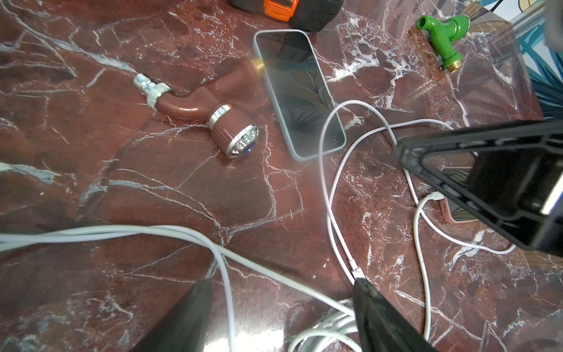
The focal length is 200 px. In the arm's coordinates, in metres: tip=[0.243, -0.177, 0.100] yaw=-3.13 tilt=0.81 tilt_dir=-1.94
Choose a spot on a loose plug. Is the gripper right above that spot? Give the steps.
Loose plug: pixel (355, 269)
Going straight down, the gripper lands at: (246, 263)
Gap right in the picture ≈ 0.116 m
Gap up in the picture ≈ -0.012 m
Picture right, in the arm's axes = (cos(yaw), sin(yaw)) = (cos(-3.13), sin(-3.13)) = (-1.000, -0.012)
Picture up, in the arm's axes = (-sin(yaw), cos(yaw)) = (0.012, -1.000)
Move = gap right * picture right + gap up * picture up = 0.116 * (-1.000, -0.012) + (-0.012) * (0.012, -1.000) = (-0.116, 0.011) m
Target = tip + move = (0.243, -0.177) + (-0.116, 0.011) = (0.127, -0.166) m
Length of the move = sqrt((-0.116)^2 + 0.011^2) = 0.117 m
Lined up (within 0.02 m)? 0.117 >= 0.02, so no
